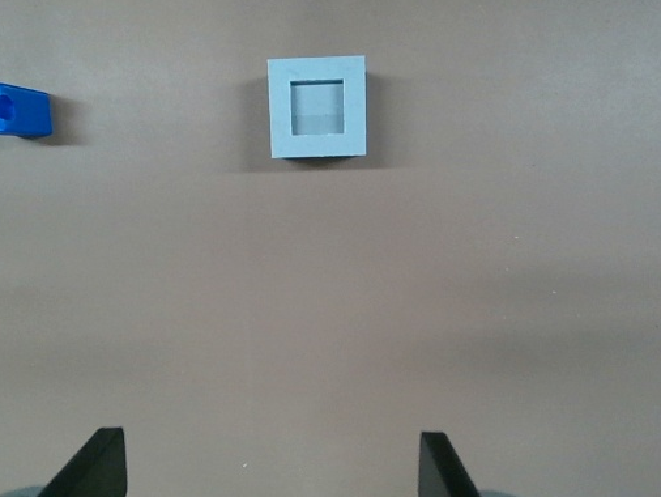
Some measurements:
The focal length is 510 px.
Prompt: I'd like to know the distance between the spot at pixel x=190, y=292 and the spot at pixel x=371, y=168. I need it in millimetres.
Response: 253 millimetres.

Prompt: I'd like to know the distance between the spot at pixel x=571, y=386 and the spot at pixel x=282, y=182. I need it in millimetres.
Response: 417 millimetres.

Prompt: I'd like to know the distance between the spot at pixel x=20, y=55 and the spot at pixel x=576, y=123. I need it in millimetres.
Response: 611 millimetres.

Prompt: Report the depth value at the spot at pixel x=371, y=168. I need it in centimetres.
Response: 56.0 centimetres.

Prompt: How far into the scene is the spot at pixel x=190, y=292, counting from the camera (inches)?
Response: 22.9 inches.

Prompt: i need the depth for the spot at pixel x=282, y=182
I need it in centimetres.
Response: 56.2 centimetres.

